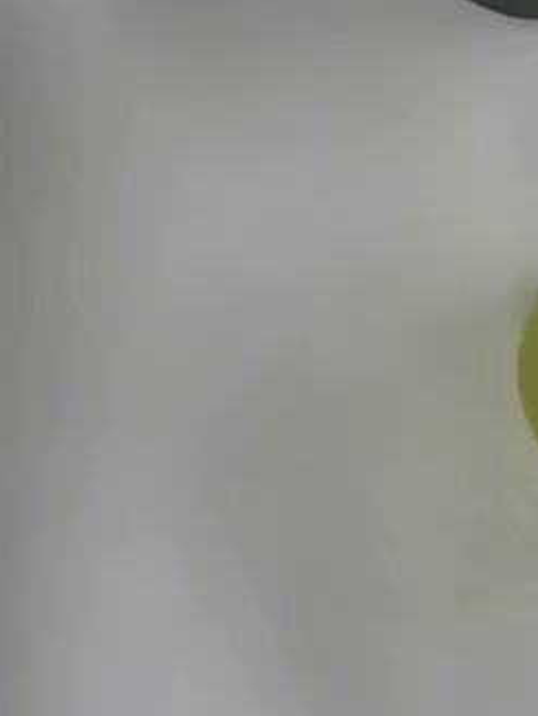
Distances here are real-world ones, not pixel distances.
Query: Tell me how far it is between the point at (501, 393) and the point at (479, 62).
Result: Straight line: 224 mm.
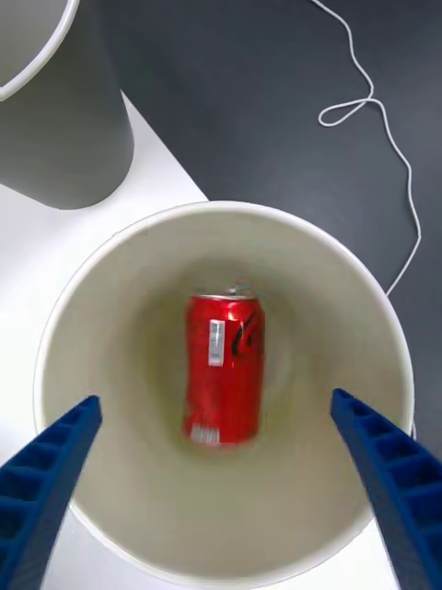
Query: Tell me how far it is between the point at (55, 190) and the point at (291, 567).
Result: Straight line: 384 mm.
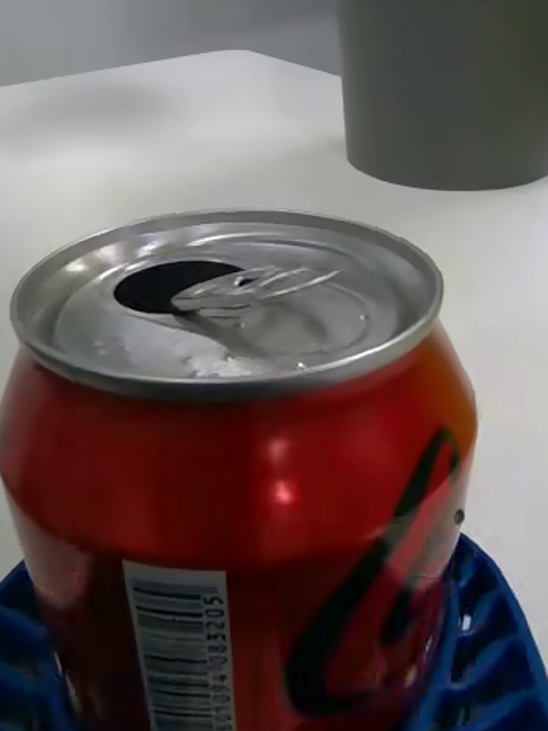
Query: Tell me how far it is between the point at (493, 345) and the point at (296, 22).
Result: Straight line: 1573 mm.
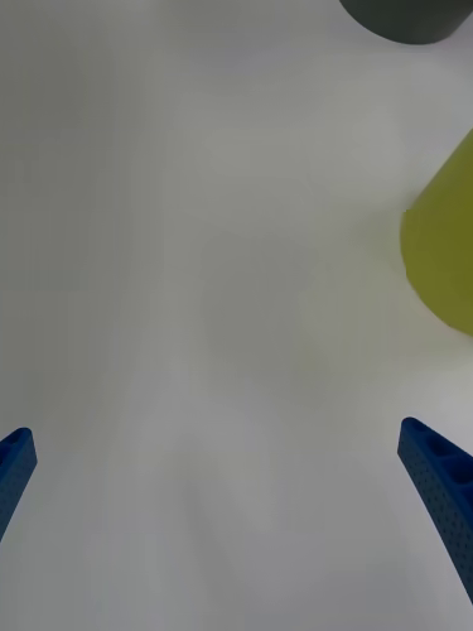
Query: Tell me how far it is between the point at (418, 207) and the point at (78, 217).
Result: Straight line: 293 mm.
